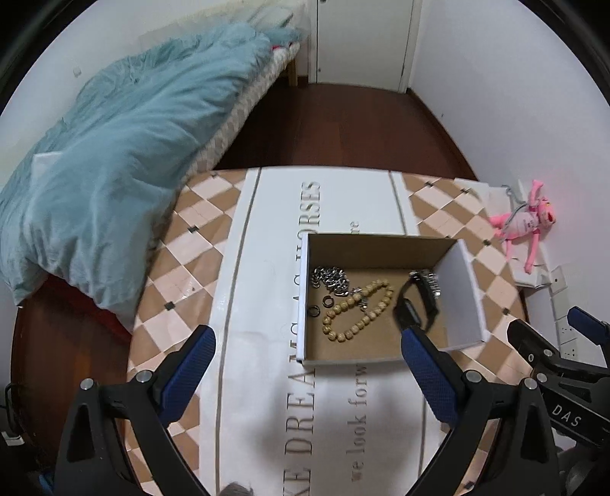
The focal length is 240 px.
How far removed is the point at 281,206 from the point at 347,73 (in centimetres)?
208.1

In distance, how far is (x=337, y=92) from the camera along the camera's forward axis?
159.4cm

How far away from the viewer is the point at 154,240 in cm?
29.9

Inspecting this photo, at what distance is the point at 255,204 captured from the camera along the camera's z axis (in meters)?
0.34

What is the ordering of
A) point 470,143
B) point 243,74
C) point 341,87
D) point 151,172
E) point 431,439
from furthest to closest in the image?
point 341,87 → point 470,143 → point 243,74 → point 151,172 → point 431,439

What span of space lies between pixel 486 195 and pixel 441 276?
72.0 cm

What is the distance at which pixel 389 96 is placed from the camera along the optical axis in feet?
5.30

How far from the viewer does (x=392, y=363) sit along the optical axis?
0.23 meters

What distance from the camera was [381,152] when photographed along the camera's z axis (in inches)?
44.68

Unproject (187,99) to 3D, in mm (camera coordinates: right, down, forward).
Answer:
(-243, -326, 347)

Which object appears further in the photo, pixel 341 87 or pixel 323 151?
pixel 341 87

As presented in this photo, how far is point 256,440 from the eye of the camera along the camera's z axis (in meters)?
0.18

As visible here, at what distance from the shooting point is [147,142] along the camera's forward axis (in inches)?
10.13

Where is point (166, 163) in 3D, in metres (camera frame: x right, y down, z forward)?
(-0.226, -0.155, 0.303)

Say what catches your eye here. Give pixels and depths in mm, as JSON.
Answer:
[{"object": "white printed sheet", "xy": [263, 267], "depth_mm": 284}]

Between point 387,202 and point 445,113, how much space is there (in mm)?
1458

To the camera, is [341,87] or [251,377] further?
[341,87]

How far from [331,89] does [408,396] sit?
7.111 ft
